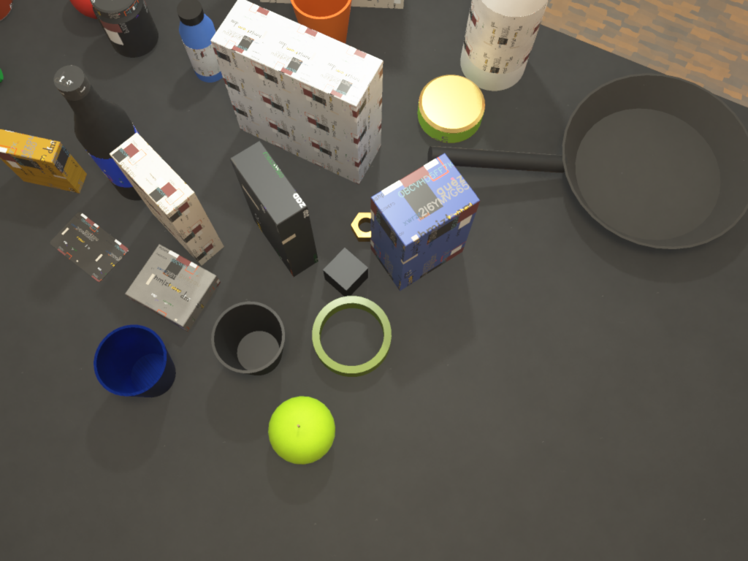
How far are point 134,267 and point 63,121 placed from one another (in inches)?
9.14

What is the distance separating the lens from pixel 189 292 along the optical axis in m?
0.88

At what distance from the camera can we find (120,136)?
81.6cm

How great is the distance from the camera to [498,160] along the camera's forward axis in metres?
0.90

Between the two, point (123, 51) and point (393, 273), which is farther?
point (123, 51)

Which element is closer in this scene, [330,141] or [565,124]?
[330,141]

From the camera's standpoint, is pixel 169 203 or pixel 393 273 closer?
pixel 169 203

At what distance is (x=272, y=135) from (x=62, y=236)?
292 mm

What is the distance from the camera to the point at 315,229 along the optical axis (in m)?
0.94

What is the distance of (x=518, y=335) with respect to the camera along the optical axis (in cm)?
89.5

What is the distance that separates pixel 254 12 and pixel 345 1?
193mm

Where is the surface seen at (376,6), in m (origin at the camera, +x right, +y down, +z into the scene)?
(0.004, -0.381, 1.032)

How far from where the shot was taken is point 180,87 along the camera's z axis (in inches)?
39.22

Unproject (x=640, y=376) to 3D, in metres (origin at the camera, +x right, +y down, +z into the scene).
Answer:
(0.316, 0.114, 0.880)

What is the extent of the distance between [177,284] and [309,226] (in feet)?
0.62

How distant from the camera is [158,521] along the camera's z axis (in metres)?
0.83

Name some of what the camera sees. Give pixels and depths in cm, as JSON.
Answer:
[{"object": "box", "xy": [173, 288], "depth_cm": 88.2}, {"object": "bottle", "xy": [199, 40], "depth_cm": 91.3}]

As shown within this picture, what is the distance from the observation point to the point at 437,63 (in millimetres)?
1009
